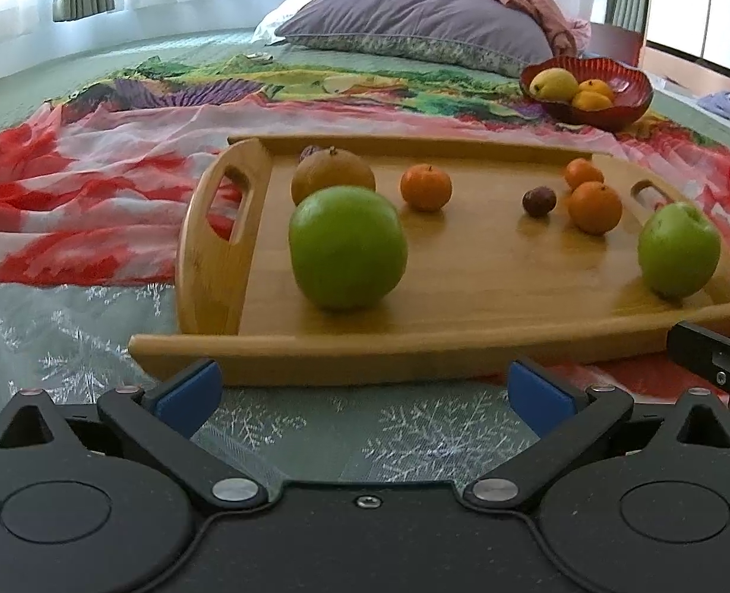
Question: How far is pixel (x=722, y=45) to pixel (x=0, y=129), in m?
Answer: 1.852 m

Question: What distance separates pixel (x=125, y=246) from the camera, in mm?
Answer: 240 mm

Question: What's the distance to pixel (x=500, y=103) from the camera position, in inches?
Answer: 21.8 in

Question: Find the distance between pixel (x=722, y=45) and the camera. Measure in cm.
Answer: 89.3 cm

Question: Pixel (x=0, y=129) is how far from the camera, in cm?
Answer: 47.0 cm

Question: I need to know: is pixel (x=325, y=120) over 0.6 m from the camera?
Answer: No

